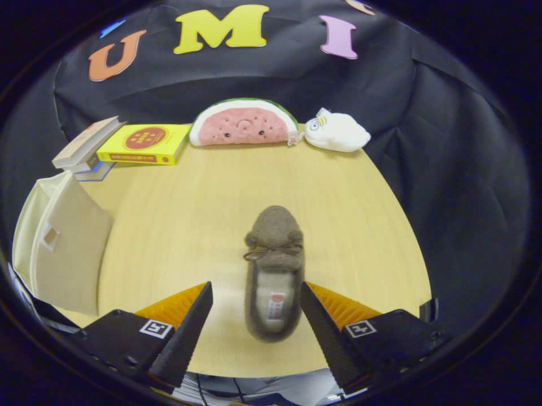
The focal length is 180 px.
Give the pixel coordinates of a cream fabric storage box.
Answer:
(65, 248)

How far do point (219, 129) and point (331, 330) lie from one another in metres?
0.50

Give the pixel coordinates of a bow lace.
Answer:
[278, 251]

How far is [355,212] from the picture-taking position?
14.57 inches

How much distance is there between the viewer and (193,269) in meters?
0.26

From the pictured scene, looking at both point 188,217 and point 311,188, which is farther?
point 311,188

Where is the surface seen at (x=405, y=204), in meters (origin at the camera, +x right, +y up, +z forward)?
(0.686, -0.007, 0.736)

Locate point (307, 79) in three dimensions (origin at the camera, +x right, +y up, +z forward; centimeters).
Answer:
(16.1, 59.0, 57.0)

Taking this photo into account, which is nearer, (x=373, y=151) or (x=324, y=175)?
(x=324, y=175)

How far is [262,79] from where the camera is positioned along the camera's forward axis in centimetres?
56.1

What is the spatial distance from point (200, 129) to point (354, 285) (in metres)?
0.54

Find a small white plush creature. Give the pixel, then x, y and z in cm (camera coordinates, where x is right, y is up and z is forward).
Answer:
(337, 132), at (18.7, 22.5, 45.0)

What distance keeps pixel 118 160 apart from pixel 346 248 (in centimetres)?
61.7

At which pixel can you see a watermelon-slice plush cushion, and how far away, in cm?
[243,125], 43.3 cm

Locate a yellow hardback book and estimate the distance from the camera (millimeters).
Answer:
[144,144], 390 millimeters

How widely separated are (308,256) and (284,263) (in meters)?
0.10

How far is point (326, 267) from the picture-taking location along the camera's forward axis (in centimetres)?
28.4

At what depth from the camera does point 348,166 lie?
47.9 cm

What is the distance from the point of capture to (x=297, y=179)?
0.42m

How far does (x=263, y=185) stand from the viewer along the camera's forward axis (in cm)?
40.3

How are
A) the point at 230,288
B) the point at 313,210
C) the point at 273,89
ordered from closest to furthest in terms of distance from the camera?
the point at 230,288 → the point at 313,210 → the point at 273,89

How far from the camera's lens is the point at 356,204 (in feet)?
1.26
